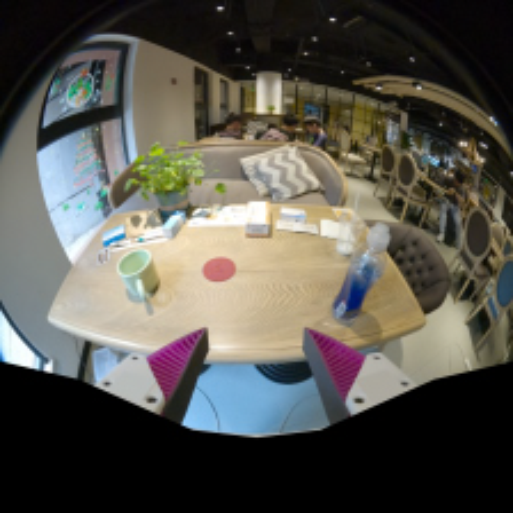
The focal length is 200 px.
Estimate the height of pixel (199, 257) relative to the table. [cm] 0.0
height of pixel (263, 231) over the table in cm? 2.3
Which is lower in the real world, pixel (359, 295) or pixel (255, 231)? pixel (255, 231)
